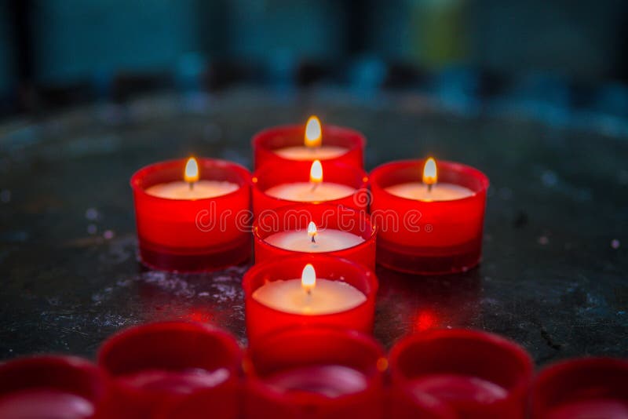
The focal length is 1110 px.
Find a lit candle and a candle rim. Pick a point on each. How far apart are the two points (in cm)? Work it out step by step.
Lit candle: at (428, 215), depth ≈ 51.0 cm
Candle rim: at (464, 336), depth ≈ 41.4 cm
Gap in the image plane ≈ 4.5 cm
Depth gap = 51.0 − 41.4 = 9.6 cm
Distance = √(gap in the image plane² + depth gap²) = √(4.5² + 9.6²) = 10.6 cm
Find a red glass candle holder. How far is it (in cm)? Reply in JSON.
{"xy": [292, 271], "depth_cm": 46.7}
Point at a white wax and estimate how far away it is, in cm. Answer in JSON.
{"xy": [312, 301], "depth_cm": 45.4}
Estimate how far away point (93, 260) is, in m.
0.529
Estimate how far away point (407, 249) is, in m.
0.516
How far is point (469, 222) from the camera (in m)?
0.514
